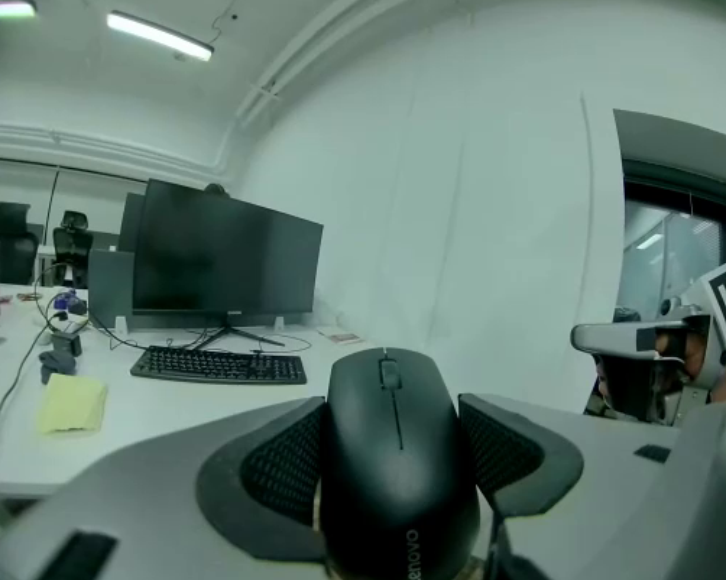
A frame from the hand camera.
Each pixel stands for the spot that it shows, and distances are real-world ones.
As the crow flies, the spot at pixel (401, 236) to the spot at pixel (375, 379) is 0.858 metres.
The range from the camera to the spot at pixel (378, 223) is 0.992 metres.
The spot at pixel (289, 116) is farther from the camera than the spot at pixel (401, 236) by 1.109 metres.
The spot at pixel (266, 297) lies at roughly 0.722 metres from the camera.
